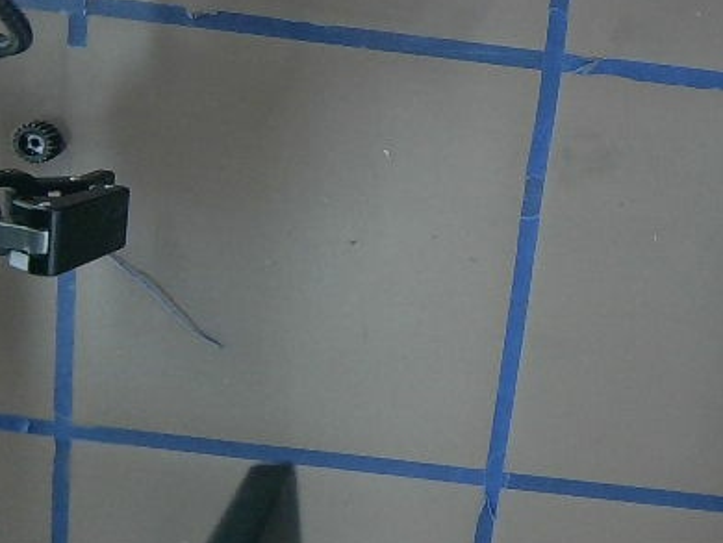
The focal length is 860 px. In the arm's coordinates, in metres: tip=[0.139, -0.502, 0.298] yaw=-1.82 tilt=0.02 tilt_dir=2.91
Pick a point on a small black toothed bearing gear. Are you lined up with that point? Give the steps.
Small black toothed bearing gear: at (39, 143)
Where the gripper would land: (515, 201)
Error right in the picture ≈ -0.248 m
Error up in the picture ≈ 0.039 m
Picture right, in the arm's axes = (cos(yaw), sin(yaw)) = (cos(-1.82), sin(-1.82)) = (-0.247, -0.969)
Picture up, in the arm's axes = (-sin(yaw), cos(yaw)) = (0.969, -0.247)
Move = error right × picture right + error up × picture up = -0.248 × (-0.247, -0.969) + 0.039 × (0.969, -0.247) = (0.099, 0.231) m
New position = tip + move = (0.139, -0.502) + (0.099, 0.231) = (0.238, -0.271) m
Distance to move = √(0.099² + 0.231²) = 0.251 m
Lined up (within 0.02 m)? 0.251 ≥ 0.02, so no
